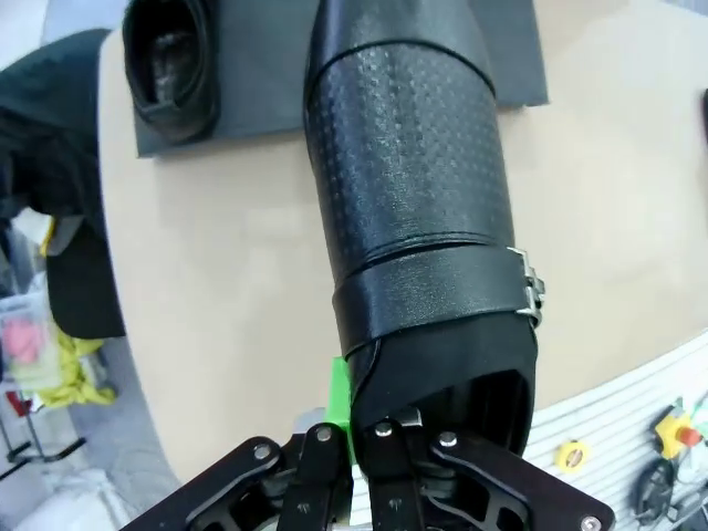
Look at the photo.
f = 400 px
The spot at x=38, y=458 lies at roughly 108cm from the camera.
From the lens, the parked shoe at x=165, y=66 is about 30cm away.
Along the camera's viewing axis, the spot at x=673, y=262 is 46cm out.
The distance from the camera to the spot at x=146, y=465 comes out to 128cm.
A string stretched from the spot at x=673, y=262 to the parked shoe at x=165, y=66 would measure 68cm.
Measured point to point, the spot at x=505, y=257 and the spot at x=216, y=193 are 36cm apart.
